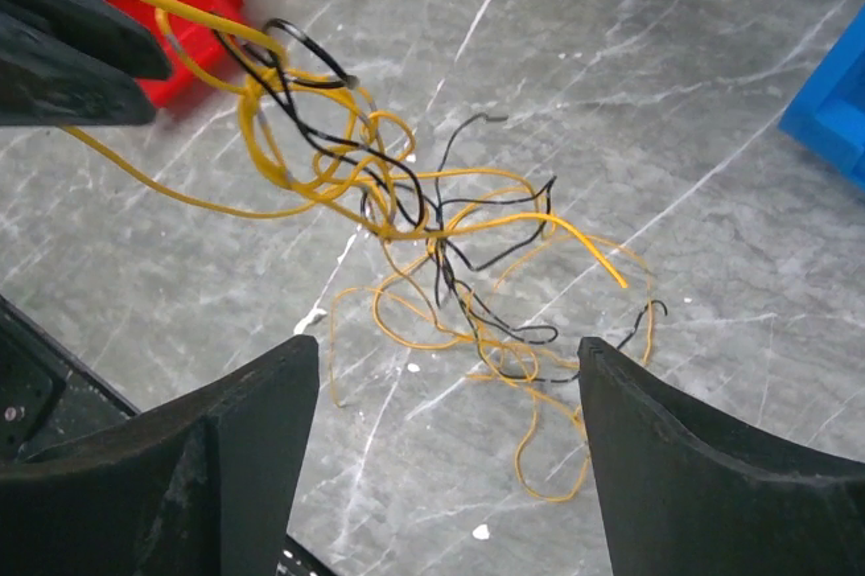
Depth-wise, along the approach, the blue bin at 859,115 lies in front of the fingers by 6.1 in.
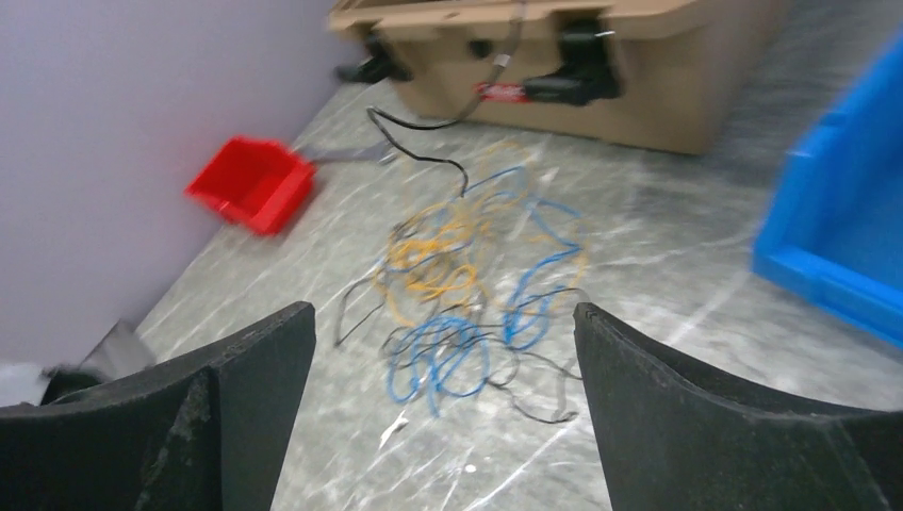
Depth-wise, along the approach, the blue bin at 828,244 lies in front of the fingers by 5.5 in.
